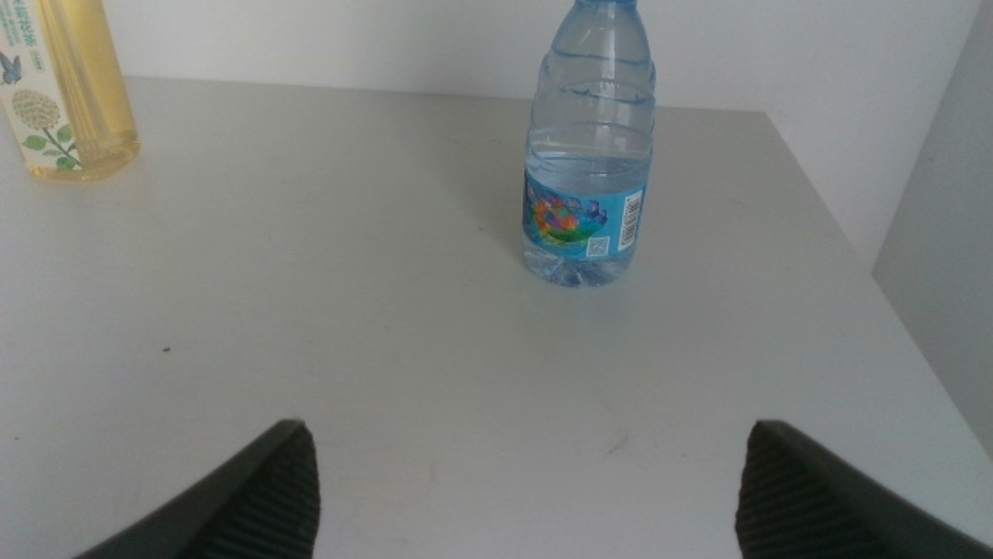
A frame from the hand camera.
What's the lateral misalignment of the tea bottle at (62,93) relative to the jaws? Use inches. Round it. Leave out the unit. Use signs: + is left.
11
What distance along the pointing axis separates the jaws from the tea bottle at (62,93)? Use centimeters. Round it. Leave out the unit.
34
